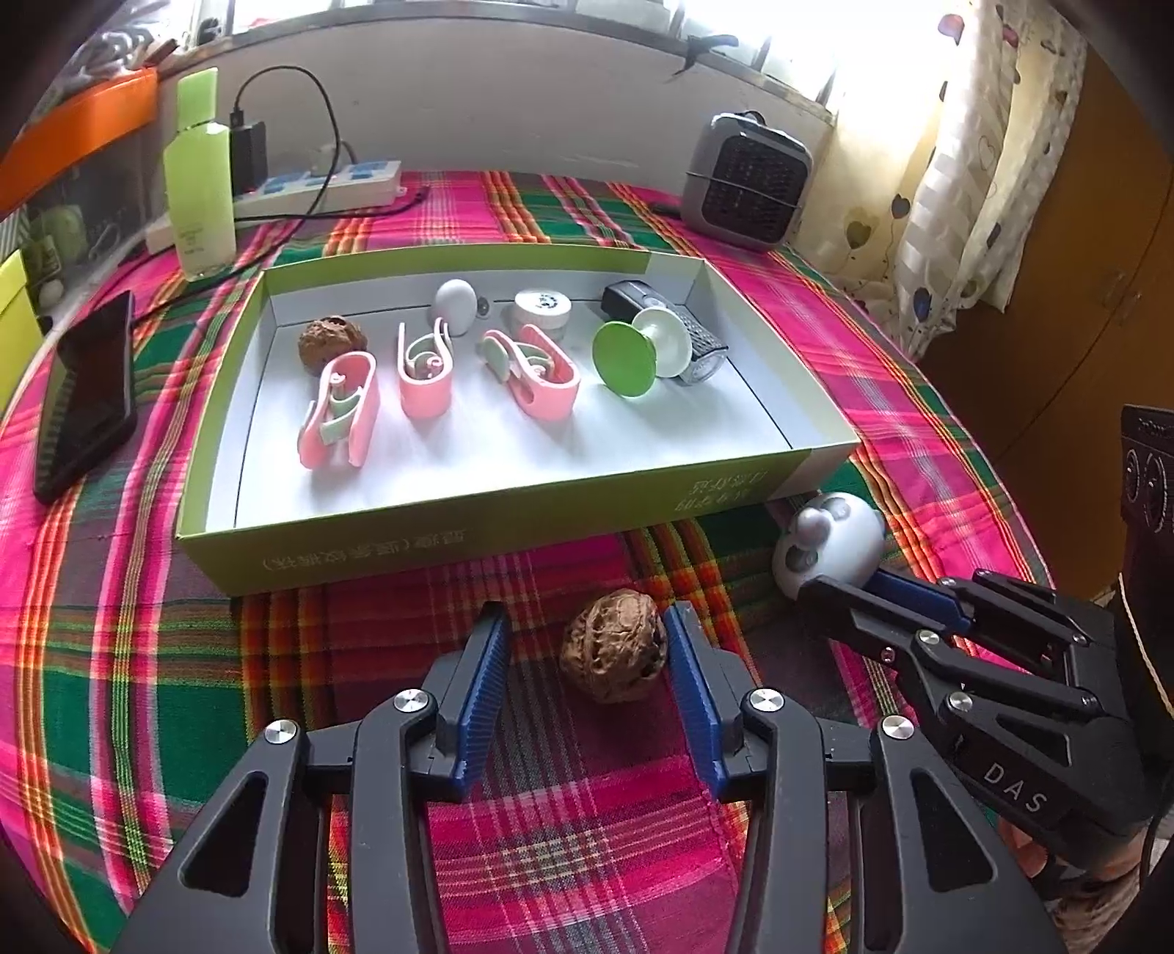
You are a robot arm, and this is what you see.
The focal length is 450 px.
Pulled directly away from the camera, would the grey heater lead the way ahead of the walnut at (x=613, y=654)?
[A] yes [B] no
Answer: [A]
If the walnut and the grey heater swapped places, would the walnut end up farther from the camera than it is now?
[A] no [B] yes
Answer: [B]
